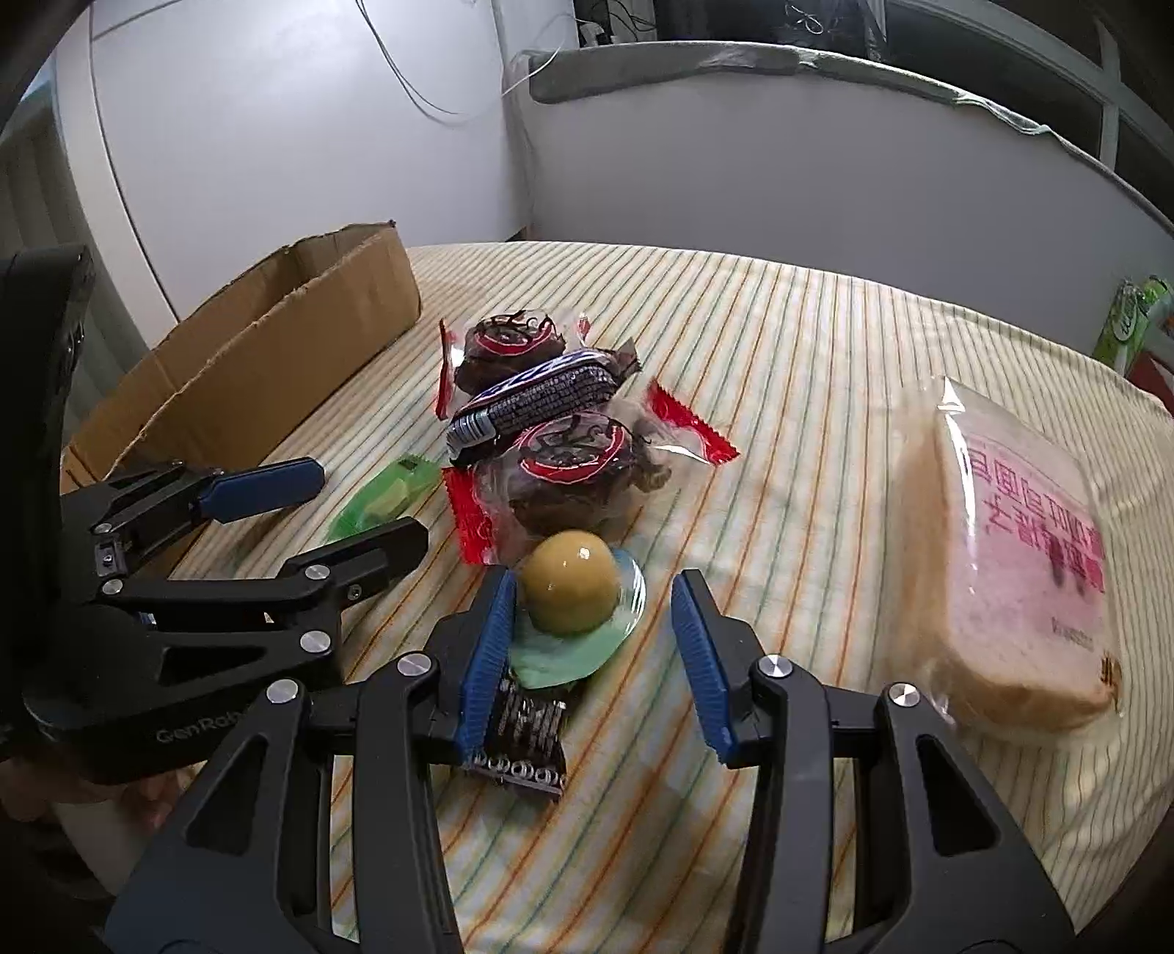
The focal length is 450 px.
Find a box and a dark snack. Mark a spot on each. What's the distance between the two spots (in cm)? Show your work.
Box: at (275, 343), depth ≈ 17.0 cm
Dark snack: at (503, 346), depth ≈ 17.3 cm
Difference across the image ≈ 11.4 cm
Depth difference = 17.3 - 17.0 = 0.3 cm
Straight-line distance = √(difference across the image² + depth difference²) = √(11.4² + 0.3²) = 11.4 cm
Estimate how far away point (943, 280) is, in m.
0.506
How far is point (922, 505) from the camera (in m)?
0.112
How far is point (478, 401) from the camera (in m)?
0.160
